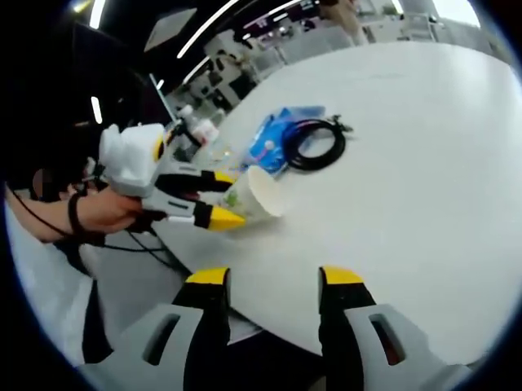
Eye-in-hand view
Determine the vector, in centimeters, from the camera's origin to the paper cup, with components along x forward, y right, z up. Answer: (19.8, -1.6, -0.7)
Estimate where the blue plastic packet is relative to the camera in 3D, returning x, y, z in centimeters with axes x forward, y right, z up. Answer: (30.2, -0.5, 6.7)
